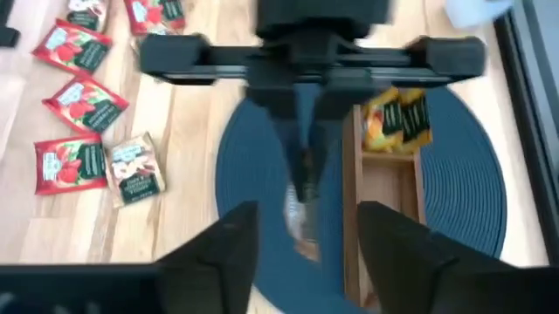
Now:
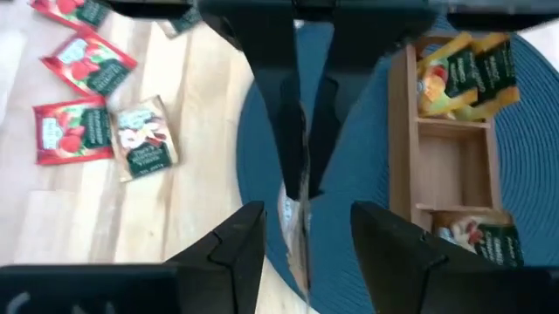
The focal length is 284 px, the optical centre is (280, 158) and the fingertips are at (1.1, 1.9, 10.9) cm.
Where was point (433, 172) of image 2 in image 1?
[378, 194]
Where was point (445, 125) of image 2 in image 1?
[385, 157]
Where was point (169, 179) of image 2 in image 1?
[156, 204]
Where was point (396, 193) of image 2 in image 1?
[348, 213]
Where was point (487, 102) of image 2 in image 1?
[412, 140]
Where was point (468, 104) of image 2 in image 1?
[400, 140]
